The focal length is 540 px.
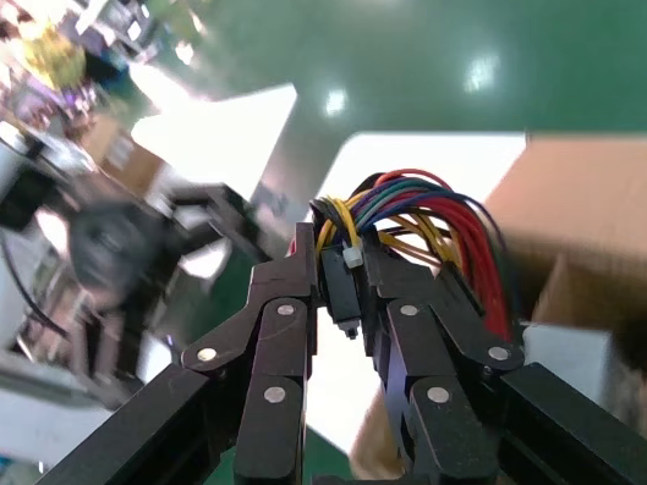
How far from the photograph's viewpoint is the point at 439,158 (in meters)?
1.01

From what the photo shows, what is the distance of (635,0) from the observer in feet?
5.99

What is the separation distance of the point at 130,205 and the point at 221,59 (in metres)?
4.10

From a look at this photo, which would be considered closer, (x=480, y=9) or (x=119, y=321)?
(x=119, y=321)

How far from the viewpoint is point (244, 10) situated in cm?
434.1

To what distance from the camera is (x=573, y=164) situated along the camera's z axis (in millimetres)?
517

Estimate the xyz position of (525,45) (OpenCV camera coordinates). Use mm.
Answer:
(771, -756, 2066)

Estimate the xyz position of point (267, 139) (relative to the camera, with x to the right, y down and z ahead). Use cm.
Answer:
(-15.6, -28.2, 146.0)

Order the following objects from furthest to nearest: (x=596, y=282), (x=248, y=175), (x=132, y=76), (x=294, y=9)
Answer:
(x=132, y=76), (x=294, y=9), (x=248, y=175), (x=596, y=282)

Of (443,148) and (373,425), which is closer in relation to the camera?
(373,425)

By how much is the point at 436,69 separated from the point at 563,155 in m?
1.97

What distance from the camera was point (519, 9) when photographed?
2.18 m

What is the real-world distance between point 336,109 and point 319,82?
327 millimetres

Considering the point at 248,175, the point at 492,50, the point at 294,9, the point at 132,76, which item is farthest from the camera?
the point at 132,76

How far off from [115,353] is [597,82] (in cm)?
187.8

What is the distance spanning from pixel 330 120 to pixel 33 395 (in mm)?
1814

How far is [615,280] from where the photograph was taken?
455 millimetres

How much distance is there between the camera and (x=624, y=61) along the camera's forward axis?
1749 millimetres

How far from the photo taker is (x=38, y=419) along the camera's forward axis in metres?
1.79

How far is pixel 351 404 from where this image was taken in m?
0.88

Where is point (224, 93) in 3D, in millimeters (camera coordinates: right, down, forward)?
(-720, -1079, 3817)

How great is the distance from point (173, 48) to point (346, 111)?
329.0 centimetres

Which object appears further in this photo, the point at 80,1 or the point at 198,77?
the point at 80,1
